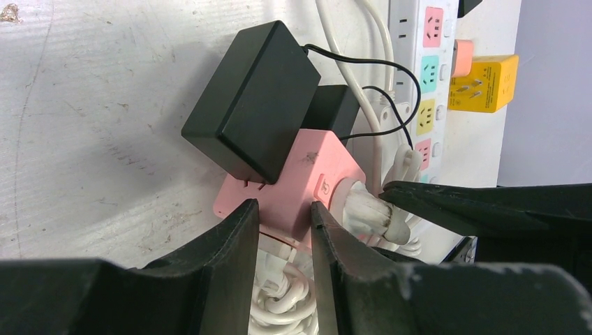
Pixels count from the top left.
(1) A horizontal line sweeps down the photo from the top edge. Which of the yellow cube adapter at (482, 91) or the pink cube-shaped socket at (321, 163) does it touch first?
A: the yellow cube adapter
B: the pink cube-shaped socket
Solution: A
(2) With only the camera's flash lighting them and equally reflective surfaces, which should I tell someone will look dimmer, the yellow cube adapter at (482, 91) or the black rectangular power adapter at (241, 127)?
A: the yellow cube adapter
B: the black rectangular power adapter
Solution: A
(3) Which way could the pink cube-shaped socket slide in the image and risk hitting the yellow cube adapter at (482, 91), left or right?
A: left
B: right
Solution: B
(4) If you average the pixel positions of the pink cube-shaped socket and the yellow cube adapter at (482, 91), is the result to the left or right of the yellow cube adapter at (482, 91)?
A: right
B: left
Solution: B
